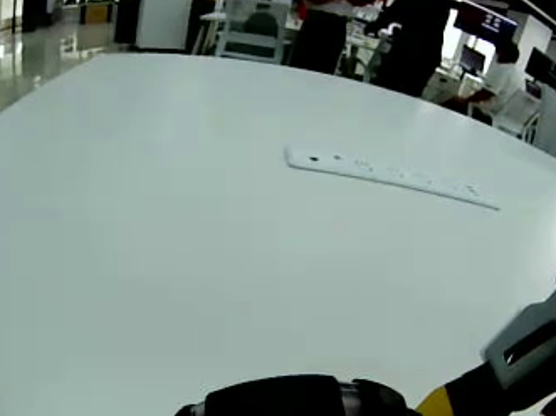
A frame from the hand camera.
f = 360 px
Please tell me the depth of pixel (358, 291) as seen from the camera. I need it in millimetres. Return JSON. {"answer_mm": 232}
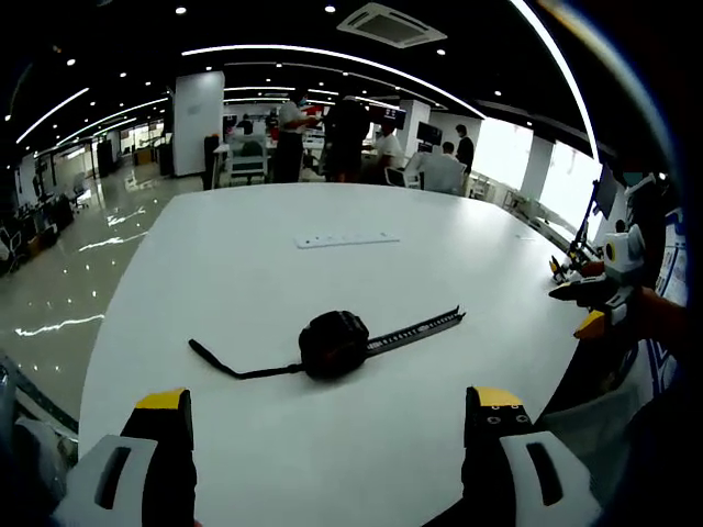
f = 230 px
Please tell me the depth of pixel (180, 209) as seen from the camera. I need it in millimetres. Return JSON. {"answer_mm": 665}
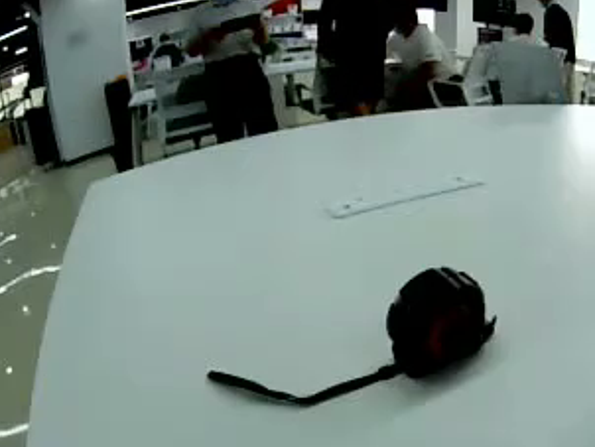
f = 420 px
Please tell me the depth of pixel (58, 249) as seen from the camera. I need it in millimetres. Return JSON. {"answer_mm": 2684}
